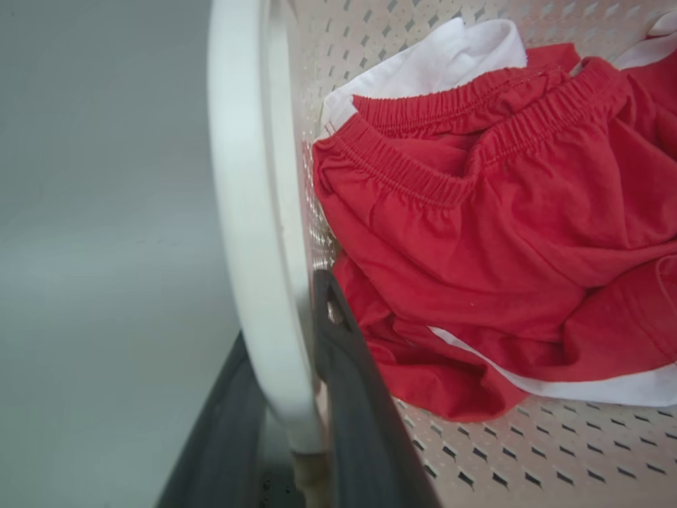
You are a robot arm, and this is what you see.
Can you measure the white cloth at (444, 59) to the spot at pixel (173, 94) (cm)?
26.5 cm
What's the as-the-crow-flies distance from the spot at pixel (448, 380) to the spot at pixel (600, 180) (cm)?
11.8 cm
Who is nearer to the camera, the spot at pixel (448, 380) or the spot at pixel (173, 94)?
the spot at pixel (448, 380)
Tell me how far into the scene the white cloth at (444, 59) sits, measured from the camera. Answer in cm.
18.8 cm
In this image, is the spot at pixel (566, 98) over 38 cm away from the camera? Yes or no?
no
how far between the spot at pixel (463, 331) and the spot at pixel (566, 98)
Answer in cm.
12.1 cm
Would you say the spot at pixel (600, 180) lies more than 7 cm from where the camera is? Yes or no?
yes
